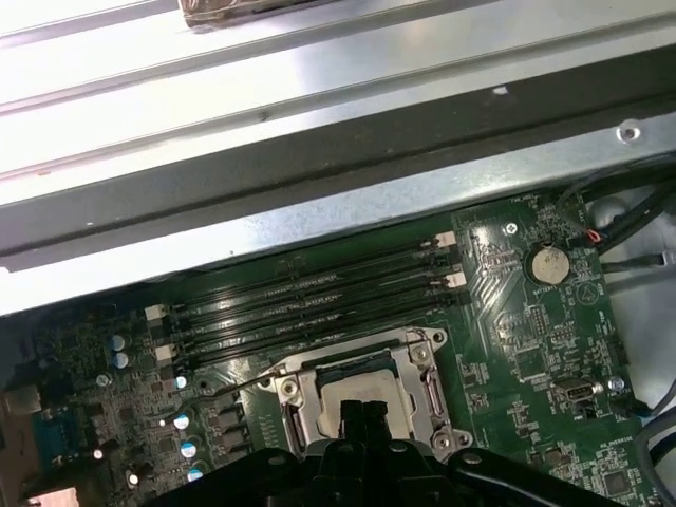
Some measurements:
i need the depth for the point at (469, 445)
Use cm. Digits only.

21.9

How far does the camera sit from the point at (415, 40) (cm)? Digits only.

25.2

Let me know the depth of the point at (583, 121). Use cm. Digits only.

7.5

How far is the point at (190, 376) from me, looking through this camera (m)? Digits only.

0.218

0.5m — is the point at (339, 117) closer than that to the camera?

yes

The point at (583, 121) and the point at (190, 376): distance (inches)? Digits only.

8.1

